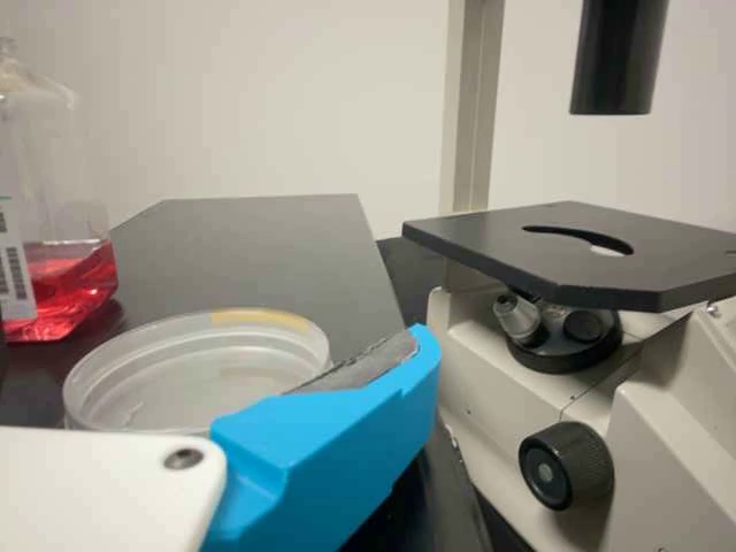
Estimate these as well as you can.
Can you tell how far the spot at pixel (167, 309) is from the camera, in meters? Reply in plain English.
The distance from the camera to the spot at pixel (167, 309) is 0.292m.
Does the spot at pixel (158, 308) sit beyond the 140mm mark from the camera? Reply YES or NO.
YES.
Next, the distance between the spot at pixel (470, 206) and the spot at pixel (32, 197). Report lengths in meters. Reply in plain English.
In the real scene, the spot at pixel (470, 206) and the spot at pixel (32, 197) are separated by 0.328m, point to point.
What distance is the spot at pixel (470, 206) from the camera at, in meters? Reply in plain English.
The distance from the camera to the spot at pixel (470, 206) is 0.450m.
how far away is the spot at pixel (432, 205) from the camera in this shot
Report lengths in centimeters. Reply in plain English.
The spot at pixel (432, 205) is at a depth of 107.3cm.
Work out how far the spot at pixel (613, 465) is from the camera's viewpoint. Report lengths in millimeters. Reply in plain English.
Relative to the camera, the spot at pixel (613, 465) sits at a depth of 277mm.
